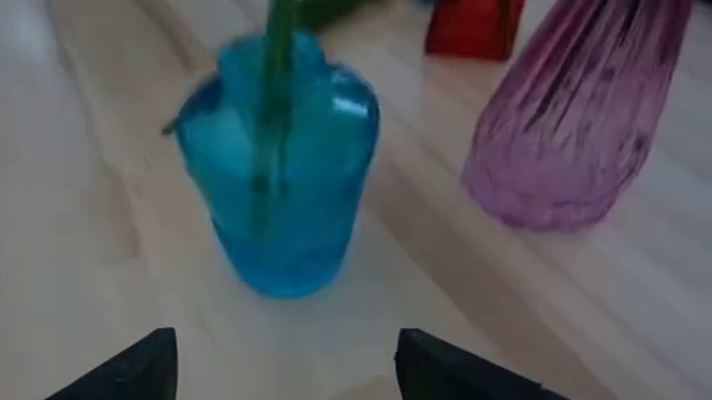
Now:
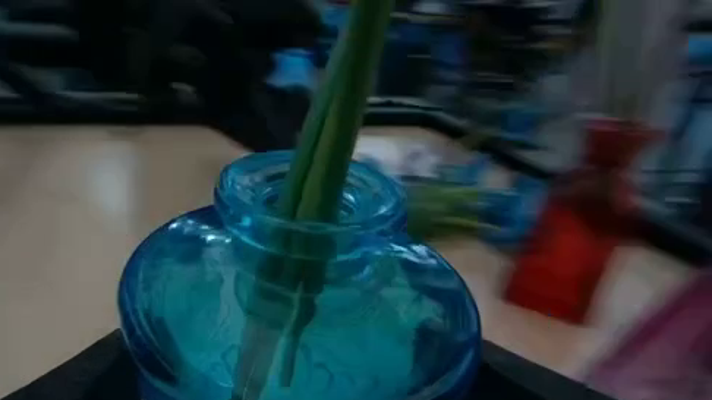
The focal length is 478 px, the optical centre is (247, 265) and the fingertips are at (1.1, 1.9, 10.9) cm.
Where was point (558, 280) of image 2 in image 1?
[477, 19]
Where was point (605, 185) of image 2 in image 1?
out of view
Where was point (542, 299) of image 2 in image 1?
[463, 45]
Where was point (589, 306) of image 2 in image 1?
[512, 41]
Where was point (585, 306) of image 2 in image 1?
[506, 42]
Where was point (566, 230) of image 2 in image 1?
out of view
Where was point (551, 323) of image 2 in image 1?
[476, 63]
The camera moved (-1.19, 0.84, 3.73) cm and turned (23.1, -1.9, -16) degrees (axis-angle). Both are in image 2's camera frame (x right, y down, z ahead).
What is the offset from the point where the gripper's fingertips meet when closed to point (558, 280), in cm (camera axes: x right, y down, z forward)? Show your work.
In image 1: (477, 19)
Lens distortion: small
Corrected for the turn = (477, 19) rotated by (-23.1, 1.9, 16) degrees = (505, 293)
Shift in x = 505 - 558 = -53 px
Pixels from centre = 505 - 247 = 258 px
Depth = (focal length * move right - pixels from centre * move ahead) / shift = (478 * (-1.19) - 258 * 3.73) / (-53) = (-568.82 - 962.34) / (-53) = -1531.16 / (-53) = 28.9 cm
Right of the camera ~ 19.0 cm
Down from the camera ~ 0.9 cm
From the fingertips = (right, down, depth) - fingertips = (19.0, 0.9, 28.9) - (1.1, 1.9, 10.9) = (17.9, -1.0, 18.0) cm
If I closed now, would that point be between the fingertips? no
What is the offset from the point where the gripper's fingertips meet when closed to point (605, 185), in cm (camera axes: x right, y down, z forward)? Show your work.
In image 1: out of view, so can't triangulate
Estimated depth ~ 25.2 cm
Right of the camera ~ 19.1 cm
Down from the camera ~ -4.3 cm
From the fingertips = (right, down, depth) - fingertips = (19.1, -4.3, 25.2) - (1.1, 1.9, 10.9) = (18.0, -6.2, 14.3) cm
If I closed now, would that point be between the fingertips? no
